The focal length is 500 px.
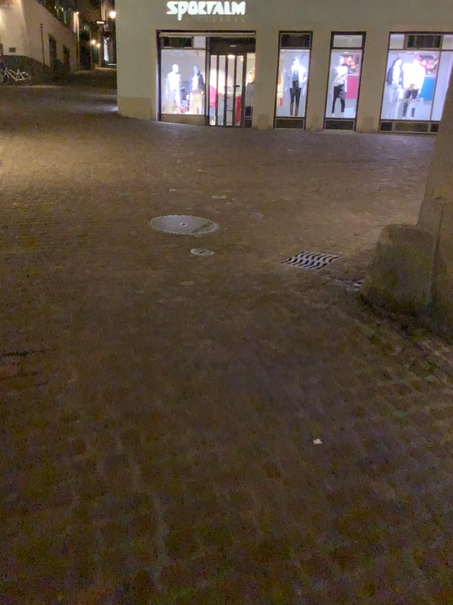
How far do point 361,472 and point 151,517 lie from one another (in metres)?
0.82

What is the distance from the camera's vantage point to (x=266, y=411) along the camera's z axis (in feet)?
7.31

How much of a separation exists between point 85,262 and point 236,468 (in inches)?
95.1

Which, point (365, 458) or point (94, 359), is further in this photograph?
point (94, 359)

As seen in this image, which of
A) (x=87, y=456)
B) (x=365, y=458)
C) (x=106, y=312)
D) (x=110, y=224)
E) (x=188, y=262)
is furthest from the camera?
(x=110, y=224)

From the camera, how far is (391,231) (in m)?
3.37

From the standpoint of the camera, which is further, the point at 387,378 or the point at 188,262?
the point at 188,262

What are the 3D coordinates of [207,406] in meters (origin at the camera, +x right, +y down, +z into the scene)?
(-0.08, 0.49, 2.22)

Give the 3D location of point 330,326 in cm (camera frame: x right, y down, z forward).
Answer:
(64, 19, 306)

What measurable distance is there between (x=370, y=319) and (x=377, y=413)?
3.32ft

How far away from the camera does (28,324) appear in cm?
282

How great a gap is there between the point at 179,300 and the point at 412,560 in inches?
81.6

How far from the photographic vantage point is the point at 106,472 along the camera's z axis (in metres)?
1.79

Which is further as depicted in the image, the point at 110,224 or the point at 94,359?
the point at 110,224

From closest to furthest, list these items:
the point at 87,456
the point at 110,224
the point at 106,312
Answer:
1. the point at 87,456
2. the point at 106,312
3. the point at 110,224

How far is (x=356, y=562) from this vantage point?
1539 millimetres

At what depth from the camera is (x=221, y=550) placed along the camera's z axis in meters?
1.53

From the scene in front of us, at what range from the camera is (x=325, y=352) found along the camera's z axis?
9.06 ft

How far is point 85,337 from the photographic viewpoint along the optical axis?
2.70 metres

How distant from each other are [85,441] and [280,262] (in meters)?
2.58

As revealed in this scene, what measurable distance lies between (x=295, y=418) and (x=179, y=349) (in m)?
0.77

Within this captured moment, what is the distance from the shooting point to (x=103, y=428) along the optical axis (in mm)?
2018

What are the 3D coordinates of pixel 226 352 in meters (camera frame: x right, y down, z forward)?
(0.00, 0.30, 2.68)
